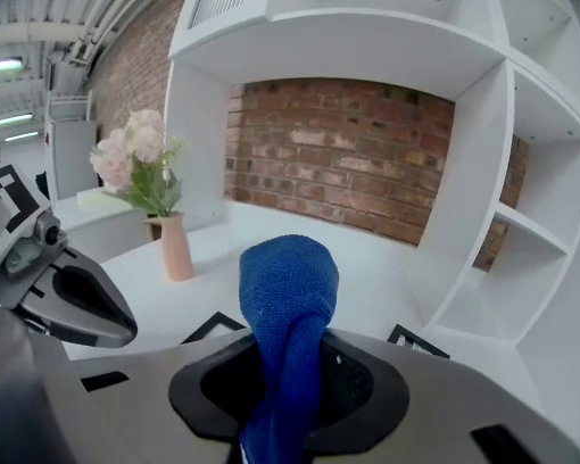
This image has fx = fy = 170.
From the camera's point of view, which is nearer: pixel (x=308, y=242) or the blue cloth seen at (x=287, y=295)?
the blue cloth seen at (x=287, y=295)
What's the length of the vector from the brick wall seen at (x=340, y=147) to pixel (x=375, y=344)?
about 0.552m
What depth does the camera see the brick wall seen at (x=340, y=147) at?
about 0.502m
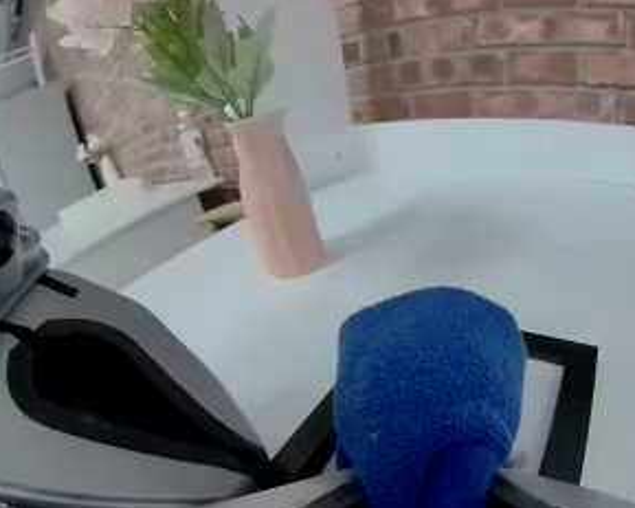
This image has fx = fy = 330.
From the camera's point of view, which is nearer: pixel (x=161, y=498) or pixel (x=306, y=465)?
pixel (x=161, y=498)
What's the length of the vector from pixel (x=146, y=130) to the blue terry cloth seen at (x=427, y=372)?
about 1.564m
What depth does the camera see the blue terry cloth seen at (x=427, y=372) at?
about 0.086m
